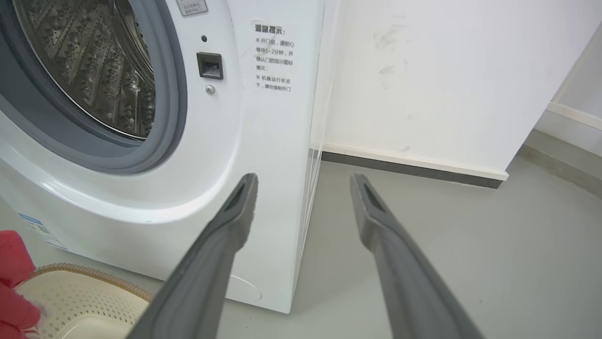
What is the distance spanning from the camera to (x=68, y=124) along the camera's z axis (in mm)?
357

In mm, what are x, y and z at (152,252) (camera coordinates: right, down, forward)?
(-267, 155, 413)

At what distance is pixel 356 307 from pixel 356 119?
0.585m

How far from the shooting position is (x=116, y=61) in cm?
57.3

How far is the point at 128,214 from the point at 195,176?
0.167 m

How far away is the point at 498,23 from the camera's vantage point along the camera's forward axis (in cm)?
59.5

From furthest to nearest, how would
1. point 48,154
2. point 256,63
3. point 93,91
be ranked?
point 93,91, point 48,154, point 256,63

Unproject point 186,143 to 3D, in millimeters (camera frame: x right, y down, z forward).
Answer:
(-135, -28, 274)

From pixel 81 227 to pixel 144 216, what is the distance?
0.175 metres

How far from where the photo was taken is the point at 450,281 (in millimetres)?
542

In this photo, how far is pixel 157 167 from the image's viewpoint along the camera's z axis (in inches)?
12.20

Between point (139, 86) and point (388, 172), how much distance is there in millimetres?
858

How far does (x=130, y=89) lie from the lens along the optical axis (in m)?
0.583

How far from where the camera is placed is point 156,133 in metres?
0.266

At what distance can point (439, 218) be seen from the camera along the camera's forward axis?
2.379 feet

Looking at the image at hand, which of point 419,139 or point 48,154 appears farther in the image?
point 419,139

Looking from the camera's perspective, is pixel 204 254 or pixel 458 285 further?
pixel 458 285

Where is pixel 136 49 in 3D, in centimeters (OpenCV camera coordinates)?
(-42.9, -30.6, 59.3)

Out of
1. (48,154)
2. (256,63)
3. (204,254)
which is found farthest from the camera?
(48,154)

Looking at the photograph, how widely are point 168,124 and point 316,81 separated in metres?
0.177

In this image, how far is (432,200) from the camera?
31.20 inches

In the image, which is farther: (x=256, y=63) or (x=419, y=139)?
(x=419, y=139)

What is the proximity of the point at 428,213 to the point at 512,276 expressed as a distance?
0.834 feet
